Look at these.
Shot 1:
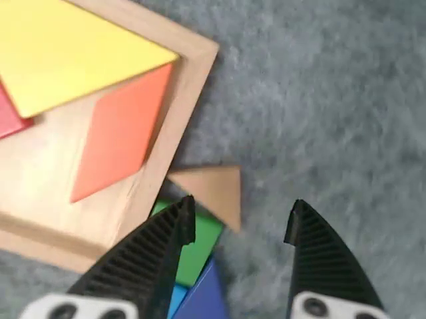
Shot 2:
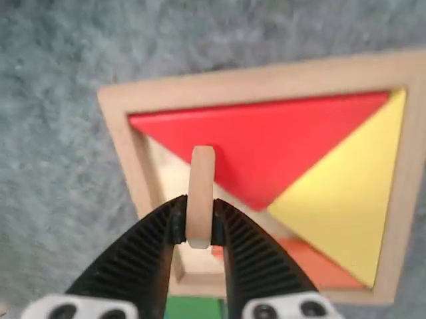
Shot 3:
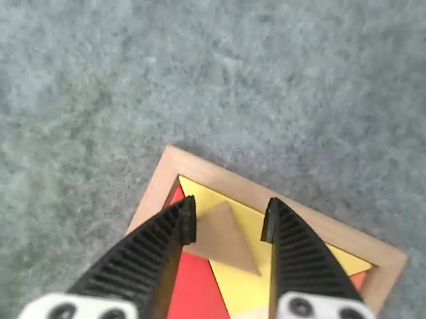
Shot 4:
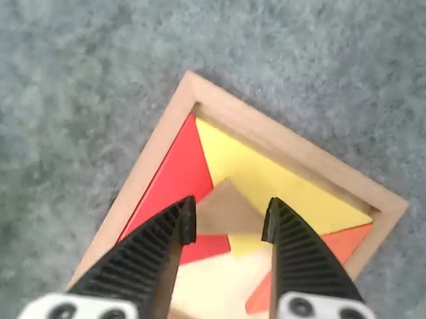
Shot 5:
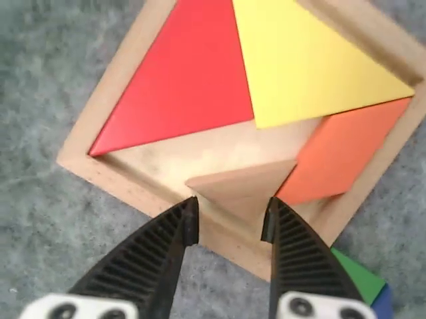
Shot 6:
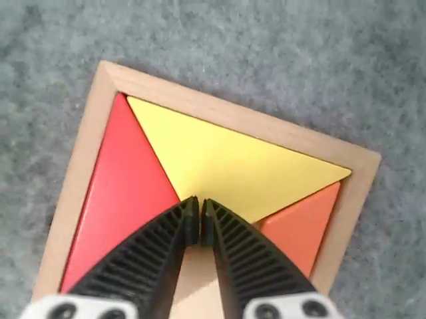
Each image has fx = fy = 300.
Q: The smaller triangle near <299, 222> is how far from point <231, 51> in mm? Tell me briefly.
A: Point <231, 51> and the smaller triangle near <299, 222> are 81 mm apart.
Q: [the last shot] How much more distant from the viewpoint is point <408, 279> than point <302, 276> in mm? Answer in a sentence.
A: The depth gap between point <302, 276> and the farther point <408, 279> is 61 mm.
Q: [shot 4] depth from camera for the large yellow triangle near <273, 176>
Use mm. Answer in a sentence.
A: The estimated depth of the large yellow triangle near <273, 176> from the camera is 144 mm.
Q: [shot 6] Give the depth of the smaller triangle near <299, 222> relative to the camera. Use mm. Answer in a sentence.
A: The smaller triangle near <299, 222> is at a depth of 134 mm.
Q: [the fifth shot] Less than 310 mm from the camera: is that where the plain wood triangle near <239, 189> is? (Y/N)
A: Y
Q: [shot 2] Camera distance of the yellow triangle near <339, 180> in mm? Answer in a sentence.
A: The distance between the camera and the yellow triangle near <339, 180> comes out to 135 mm.
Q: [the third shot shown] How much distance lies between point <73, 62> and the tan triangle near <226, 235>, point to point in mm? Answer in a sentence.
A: The segment joining point <73, 62> and the tan triangle near <226, 235> has a length of 108 mm.
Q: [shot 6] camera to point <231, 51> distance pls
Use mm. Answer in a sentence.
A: From the look of it, point <231, 51> is 133 mm from the camera.
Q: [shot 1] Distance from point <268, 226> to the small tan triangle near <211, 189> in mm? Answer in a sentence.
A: The Euclidean distance from the small tan triangle near <211, 189> to point <268, 226> measures 39 mm.
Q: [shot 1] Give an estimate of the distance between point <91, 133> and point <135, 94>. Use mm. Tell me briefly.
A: The Euclidean distance from point <91, 133> to point <135, 94> measures 27 mm.
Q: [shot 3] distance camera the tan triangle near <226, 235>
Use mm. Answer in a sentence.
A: Along the camera's viewing axis, the tan triangle near <226, 235> is 139 mm out.
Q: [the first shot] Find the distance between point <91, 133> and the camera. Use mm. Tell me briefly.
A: The camera sees point <91, 133> at a depth of 136 mm.
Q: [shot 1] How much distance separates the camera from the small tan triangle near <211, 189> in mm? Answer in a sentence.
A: The small tan triangle near <211, 189> has a depth from the camera of 149 mm.
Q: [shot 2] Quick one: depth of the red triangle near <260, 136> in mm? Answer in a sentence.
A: The red triangle near <260, 136> appears at a camera distance of 129 mm.
